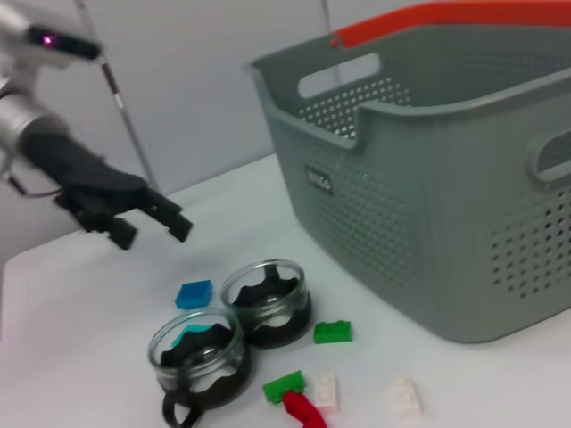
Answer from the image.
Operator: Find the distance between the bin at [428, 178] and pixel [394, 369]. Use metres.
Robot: approx 0.156 metres
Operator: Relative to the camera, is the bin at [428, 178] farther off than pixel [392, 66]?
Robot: nope
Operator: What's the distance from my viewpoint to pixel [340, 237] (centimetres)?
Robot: About 50.9 centimetres.
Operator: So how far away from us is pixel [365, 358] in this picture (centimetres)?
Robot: About 42.9 centimetres.
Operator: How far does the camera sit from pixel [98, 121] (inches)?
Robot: Close to 31.4 inches.
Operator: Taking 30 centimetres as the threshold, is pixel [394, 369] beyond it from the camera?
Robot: yep
